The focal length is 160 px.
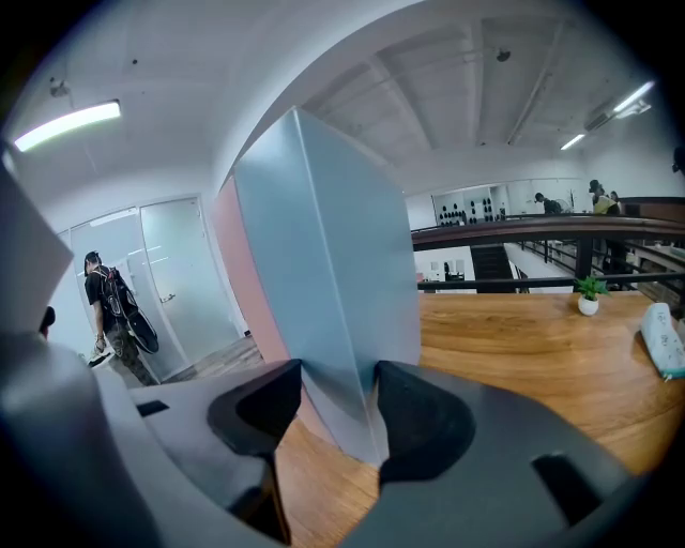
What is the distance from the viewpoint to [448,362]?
258 millimetres

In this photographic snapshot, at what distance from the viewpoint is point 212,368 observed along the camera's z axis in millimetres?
1595

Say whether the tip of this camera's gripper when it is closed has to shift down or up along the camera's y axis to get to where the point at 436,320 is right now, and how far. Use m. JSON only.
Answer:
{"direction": "down", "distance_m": 0.054}

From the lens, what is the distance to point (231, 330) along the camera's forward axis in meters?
2.235

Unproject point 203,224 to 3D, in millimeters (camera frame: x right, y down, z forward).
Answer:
(-2022, -844, 1890)

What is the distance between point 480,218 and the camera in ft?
17.659

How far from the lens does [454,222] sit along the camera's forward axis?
6.004 m

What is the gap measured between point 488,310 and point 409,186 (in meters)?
6.391

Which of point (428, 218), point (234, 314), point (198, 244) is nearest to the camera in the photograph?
point (198, 244)

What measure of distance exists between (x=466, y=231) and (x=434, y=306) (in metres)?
0.313

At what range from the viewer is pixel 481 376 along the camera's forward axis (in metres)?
0.201

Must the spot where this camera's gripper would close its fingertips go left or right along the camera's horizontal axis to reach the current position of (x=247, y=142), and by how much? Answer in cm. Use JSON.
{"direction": "left", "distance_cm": 81.9}

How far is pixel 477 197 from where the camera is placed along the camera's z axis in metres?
5.139

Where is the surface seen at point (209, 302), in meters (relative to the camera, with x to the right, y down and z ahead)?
(-1.950, 0.308, 1.997)

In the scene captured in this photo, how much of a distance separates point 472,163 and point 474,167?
6.20 inches

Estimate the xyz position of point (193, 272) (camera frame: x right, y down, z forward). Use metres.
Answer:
(-2.105, -0.130, 1.828)

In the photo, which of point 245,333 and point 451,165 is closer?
point 245,333

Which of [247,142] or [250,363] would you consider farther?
[250,363]

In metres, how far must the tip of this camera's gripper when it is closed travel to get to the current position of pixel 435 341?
0.320

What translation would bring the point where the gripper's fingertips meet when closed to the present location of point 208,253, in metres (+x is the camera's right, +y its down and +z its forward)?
(-1.954, -0.472, 1.870)

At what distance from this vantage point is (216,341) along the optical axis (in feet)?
6.737

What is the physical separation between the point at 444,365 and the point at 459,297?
0.324 metres

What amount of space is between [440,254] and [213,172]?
22.491ft

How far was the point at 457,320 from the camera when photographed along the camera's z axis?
1.210 ft

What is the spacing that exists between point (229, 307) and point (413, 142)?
5.996 metres

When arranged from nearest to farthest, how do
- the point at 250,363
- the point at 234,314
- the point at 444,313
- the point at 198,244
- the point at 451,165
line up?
the point at 444,313 < the point at 250,363 < the point at 198,244 < the point at 234,314 < the point at 451,165

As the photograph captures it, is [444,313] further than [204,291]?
No
